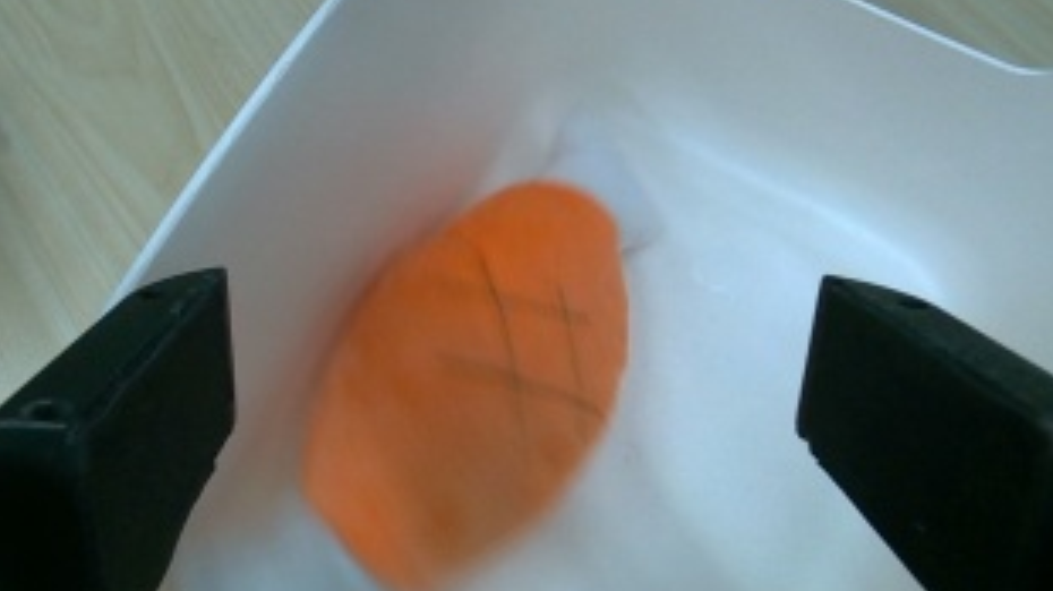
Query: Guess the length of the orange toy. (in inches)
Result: The estimate for the length of the orange toy is 4.4 inches.
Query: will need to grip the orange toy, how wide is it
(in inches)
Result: A grasp on the orange toy requires a jaw opening of about 3.0 inches.
